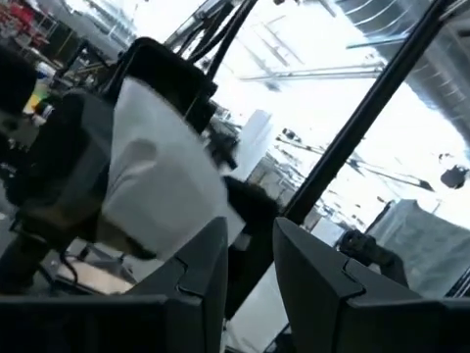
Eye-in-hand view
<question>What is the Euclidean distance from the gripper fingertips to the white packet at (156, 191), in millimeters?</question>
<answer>38</answer>
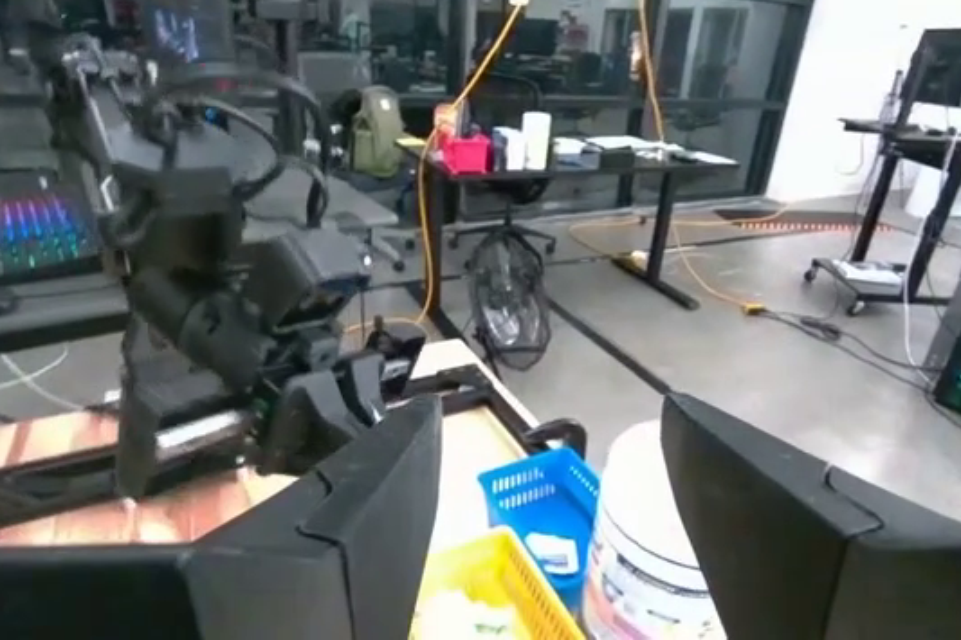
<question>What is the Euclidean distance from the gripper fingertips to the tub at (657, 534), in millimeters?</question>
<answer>279</answer>
